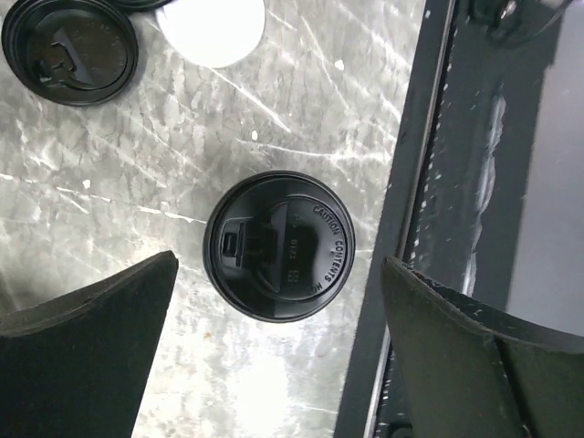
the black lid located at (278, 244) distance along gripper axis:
3.5 cm
